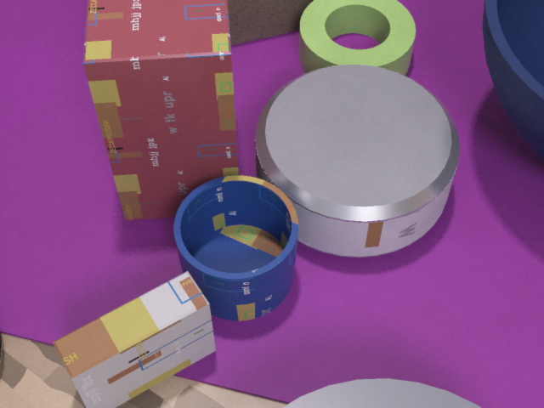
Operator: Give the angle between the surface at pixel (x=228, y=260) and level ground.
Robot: Approx. 0 degrees
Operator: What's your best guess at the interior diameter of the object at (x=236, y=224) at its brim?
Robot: Approx. 4.2cm
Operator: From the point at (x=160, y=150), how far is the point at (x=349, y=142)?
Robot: Approx. 7.7cm
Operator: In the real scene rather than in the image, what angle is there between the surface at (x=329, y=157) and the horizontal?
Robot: Approx. 0 degrees
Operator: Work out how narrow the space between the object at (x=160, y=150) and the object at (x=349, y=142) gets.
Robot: Approx. 0.8cm
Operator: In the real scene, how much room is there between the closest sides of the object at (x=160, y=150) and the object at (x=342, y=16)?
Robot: Approx. 4.3cm
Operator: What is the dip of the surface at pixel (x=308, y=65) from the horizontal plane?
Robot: Approx. 90 degrees
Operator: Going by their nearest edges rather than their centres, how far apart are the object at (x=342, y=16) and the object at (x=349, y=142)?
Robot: Approx. 1.0cm
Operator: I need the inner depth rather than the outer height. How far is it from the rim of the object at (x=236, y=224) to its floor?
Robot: Approx. 3.0cm
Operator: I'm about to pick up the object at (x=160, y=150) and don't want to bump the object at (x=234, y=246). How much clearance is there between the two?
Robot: Approx. 0.6cm
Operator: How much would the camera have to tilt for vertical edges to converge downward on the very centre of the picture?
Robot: Approx. 35 degrees
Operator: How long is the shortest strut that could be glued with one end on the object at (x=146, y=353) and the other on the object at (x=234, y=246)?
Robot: Approx. 0.4cm
